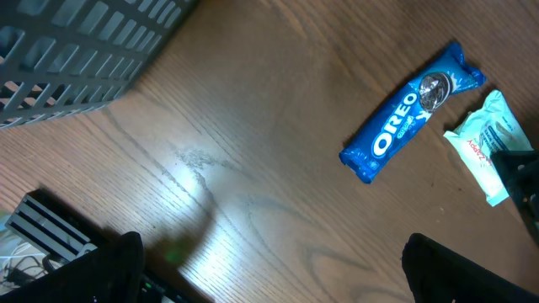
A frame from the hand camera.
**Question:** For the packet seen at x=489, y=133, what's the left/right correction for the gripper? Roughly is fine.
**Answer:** 11 in right

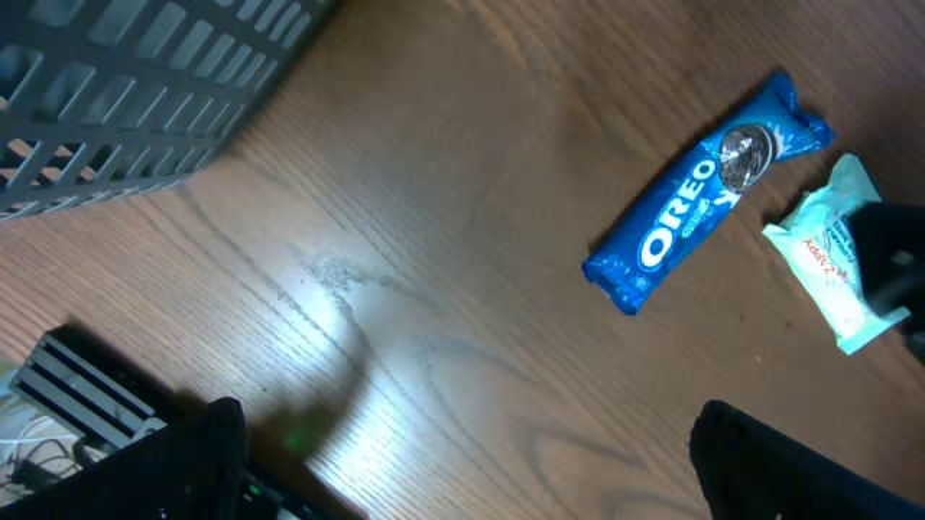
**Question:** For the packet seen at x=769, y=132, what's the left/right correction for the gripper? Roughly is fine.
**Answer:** 8 in right

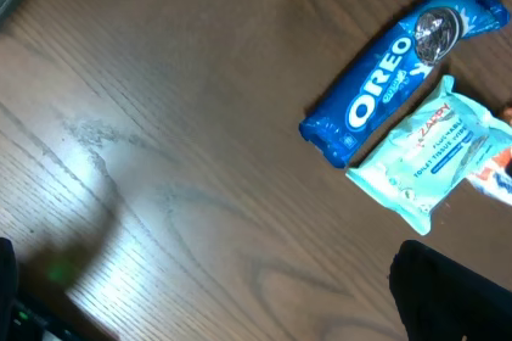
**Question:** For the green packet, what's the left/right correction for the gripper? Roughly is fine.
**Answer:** 8 in right

